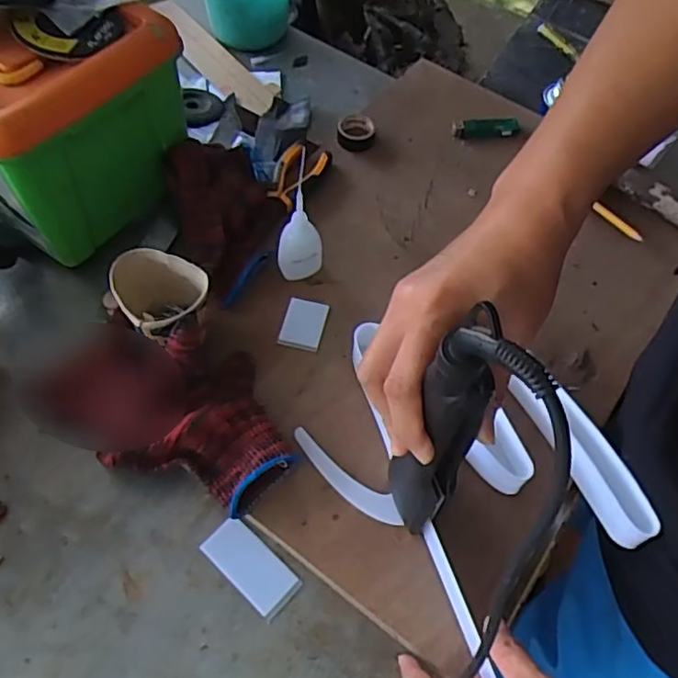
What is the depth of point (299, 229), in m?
0.56
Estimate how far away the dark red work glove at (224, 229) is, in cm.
64.0
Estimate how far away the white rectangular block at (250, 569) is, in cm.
50.1
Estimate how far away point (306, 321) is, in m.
0.59
